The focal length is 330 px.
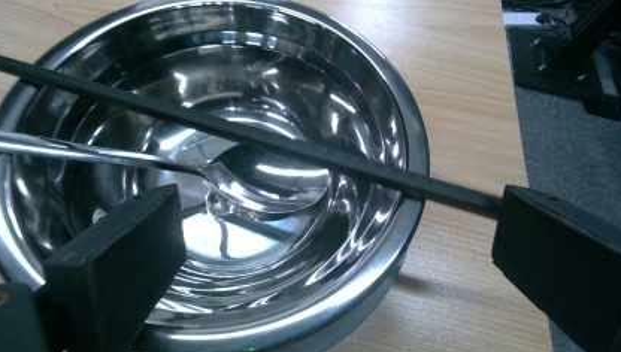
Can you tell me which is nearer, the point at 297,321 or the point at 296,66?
the point at 297,321

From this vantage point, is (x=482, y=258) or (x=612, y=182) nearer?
(x=482, y=258)

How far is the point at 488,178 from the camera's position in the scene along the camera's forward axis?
0.166 metres

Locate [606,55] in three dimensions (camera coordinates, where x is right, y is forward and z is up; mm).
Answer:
(1121, 1230, 455)

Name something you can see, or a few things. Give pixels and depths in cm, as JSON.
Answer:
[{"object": "spoon", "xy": [239, 181], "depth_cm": 13.4}, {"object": "bowl", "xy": [223, 242], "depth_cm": 13.1}, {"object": "black stick", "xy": [217, 129], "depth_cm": 9.4}]

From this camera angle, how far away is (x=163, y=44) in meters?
0.135

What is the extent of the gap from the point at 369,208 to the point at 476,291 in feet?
0.226

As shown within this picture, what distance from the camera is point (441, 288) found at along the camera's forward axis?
13.7 cm

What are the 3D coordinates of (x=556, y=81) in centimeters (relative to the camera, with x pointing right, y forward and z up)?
(85.3, 112.4, 33.0)

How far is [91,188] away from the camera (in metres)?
0.104

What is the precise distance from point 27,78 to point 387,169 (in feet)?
0.386

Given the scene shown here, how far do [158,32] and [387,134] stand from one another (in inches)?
3.98

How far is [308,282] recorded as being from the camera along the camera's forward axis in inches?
3.80

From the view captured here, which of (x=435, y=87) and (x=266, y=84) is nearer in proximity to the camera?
(x=266, y=84)

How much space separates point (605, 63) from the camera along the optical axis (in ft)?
3.956

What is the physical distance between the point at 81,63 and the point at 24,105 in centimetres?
2.4

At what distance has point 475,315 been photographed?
0.133 m

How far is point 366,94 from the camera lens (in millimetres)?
130
